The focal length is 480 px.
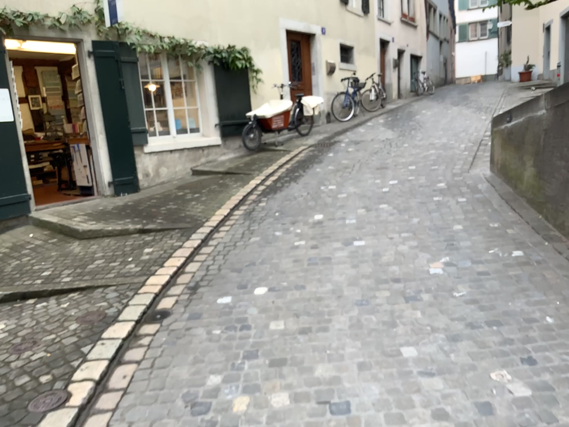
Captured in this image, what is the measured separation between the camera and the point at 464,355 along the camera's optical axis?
248cm

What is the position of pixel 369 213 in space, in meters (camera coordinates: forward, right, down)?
(4.95, 0.92, 0.00)

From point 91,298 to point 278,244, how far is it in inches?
66.0

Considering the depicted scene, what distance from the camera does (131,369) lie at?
2.72 metres

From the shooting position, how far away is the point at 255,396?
236 cm

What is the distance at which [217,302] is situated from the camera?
11.4ft

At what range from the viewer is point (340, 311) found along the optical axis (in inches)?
122

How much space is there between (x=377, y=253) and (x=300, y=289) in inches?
32.2

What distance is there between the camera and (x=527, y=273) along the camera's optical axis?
3.26 m

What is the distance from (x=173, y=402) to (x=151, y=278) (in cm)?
171

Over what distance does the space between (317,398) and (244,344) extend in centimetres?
70

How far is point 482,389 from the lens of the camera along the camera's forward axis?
222 centimetres

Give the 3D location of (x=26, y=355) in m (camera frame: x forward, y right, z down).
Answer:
(2.91, -1.54, 0.87)

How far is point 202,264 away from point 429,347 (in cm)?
225

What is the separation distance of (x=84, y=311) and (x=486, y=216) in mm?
3513

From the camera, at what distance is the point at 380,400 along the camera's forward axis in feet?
7.31

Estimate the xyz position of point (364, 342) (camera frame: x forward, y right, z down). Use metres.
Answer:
(2.72, 0.48, 0.73)

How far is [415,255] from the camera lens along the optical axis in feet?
12.4
